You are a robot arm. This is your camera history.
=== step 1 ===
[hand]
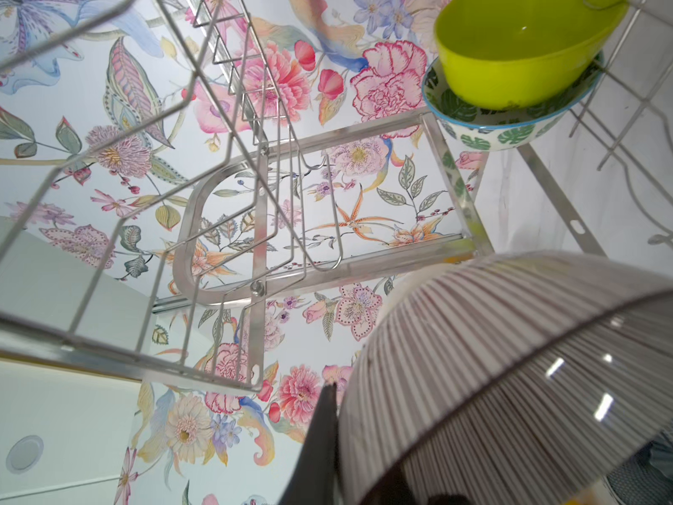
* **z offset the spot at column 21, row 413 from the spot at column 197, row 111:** 100.2cm.
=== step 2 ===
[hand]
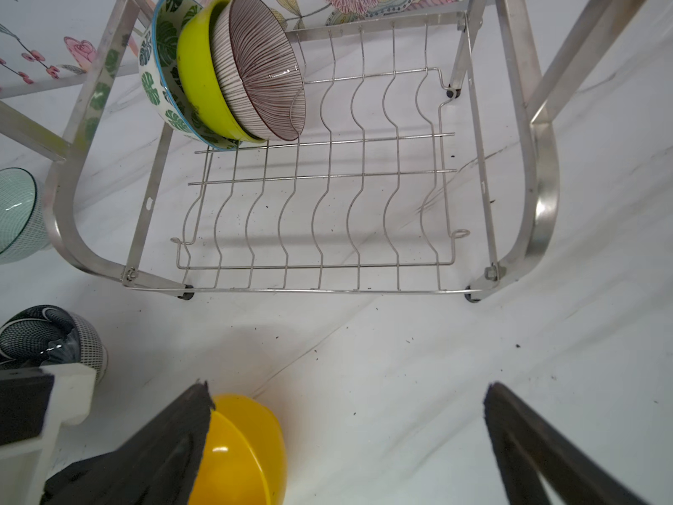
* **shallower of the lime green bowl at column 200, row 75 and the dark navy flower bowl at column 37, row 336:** The lime green bowl.
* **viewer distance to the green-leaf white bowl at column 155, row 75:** 22.1cm.
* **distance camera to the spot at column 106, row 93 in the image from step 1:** 39.9cm.
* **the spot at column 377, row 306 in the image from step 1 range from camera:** 77.7cm.
